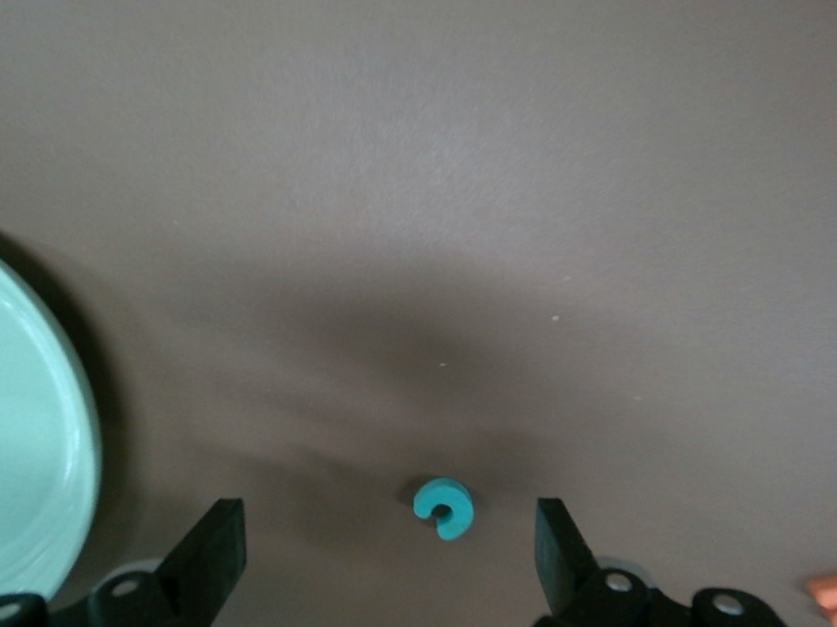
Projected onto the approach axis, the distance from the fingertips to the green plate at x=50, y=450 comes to 0.043 m.
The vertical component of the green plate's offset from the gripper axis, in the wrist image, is 0.004 m up.
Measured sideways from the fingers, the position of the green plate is 0.143 m left.
